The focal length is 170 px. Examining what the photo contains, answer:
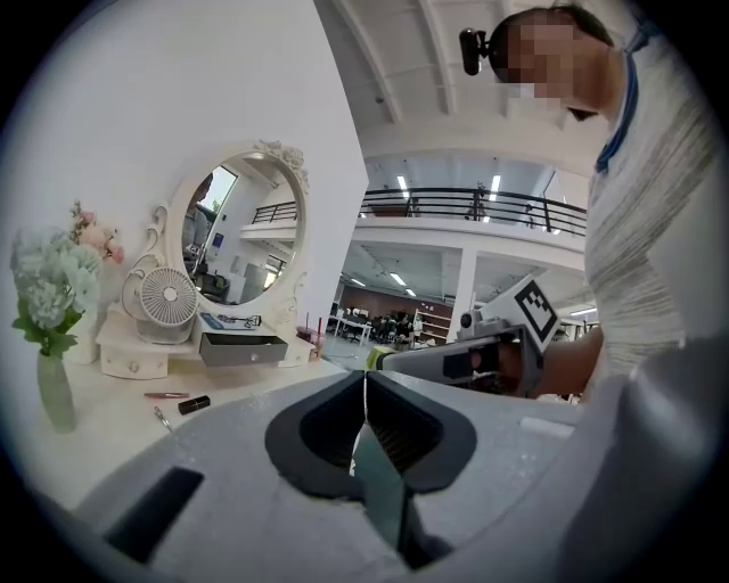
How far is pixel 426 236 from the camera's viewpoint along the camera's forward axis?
108.09 inches

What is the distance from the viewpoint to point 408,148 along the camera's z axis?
125.95 inches

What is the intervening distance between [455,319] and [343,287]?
11.162 feet

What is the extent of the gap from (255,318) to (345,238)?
0.78m

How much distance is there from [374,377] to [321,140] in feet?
3.26

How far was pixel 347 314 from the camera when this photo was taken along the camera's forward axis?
514.0cm

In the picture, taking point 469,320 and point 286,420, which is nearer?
point 286,420

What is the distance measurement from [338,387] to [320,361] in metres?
0.82

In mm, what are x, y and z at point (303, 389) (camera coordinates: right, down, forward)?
(-31, 53, 77)

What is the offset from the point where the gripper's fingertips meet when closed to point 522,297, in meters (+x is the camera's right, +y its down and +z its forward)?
(0.137, -0.043, 0.016)

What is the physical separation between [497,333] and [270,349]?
0.52 metres

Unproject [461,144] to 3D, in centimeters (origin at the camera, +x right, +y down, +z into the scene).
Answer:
(203.8, -298.2, 269.9)

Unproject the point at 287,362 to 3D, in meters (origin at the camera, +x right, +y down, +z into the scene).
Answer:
(-0.311, 0.311, 0.628)

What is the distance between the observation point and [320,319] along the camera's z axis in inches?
32.48

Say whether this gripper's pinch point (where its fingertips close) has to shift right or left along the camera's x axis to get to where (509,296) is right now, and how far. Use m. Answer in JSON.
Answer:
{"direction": "right", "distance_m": 0.131}

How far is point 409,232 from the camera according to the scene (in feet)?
9.46

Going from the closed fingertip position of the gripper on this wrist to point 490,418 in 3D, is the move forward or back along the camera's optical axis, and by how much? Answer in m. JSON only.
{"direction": "back", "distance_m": 0.067}

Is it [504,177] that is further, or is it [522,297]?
[504,177]

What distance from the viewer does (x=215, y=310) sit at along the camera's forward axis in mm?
453

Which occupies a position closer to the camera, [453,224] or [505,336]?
[505,336]

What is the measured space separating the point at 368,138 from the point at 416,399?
5.27 meters

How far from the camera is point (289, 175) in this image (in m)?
0.62

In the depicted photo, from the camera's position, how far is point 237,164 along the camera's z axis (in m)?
0.43

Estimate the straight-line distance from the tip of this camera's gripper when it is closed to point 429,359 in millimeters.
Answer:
51

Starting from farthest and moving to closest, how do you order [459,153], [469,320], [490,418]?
[459,153], [469,320], [490,418]

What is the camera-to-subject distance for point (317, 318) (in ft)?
3.22

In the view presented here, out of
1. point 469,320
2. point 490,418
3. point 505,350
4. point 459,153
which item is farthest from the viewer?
point 459,153
